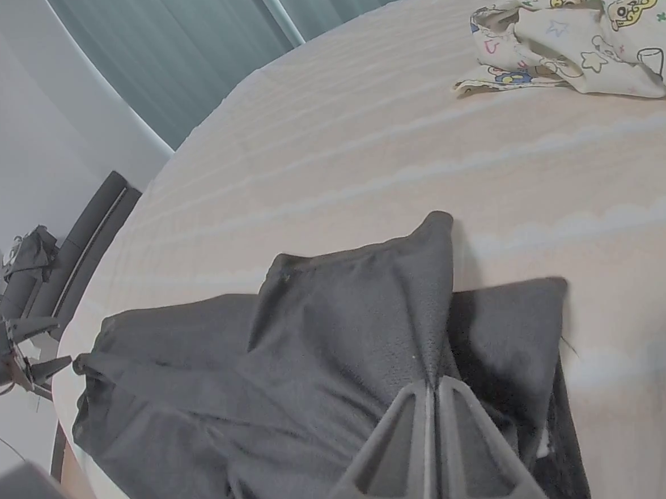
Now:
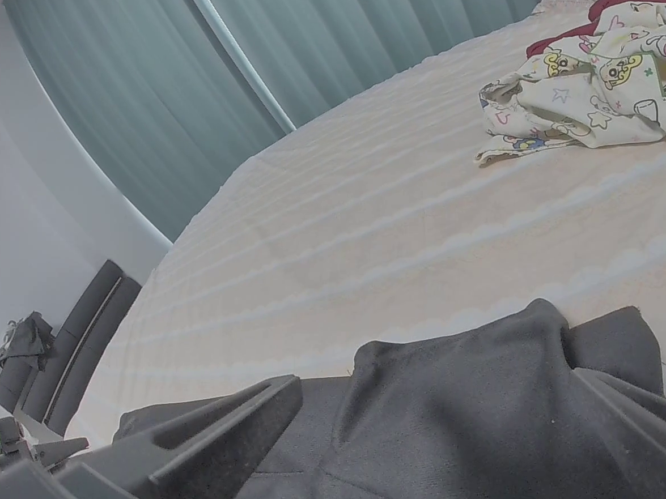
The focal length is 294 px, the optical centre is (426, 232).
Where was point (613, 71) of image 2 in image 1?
[622, 10]
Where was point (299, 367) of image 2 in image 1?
[246, 281]
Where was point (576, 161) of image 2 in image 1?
[558, 104]
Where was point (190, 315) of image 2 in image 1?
[172, 225]
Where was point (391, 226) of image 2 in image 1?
[355, 150]
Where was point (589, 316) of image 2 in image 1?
[511, 277]
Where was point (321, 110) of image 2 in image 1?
[332, 26]
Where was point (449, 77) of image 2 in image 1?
[462, 0]
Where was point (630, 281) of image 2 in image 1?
[572, 249]
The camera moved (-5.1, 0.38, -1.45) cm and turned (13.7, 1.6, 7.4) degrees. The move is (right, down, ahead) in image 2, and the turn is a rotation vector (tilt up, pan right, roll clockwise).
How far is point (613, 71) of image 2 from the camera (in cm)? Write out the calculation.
In image 1: (622, 10)
Lens distortion: too large to triangulate
Depth ≈ 24.3 cm
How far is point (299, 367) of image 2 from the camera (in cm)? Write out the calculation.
In image 1: (246, 281)
Lens distortion: too large to triangulate
Depth ≈ 23.4 cm
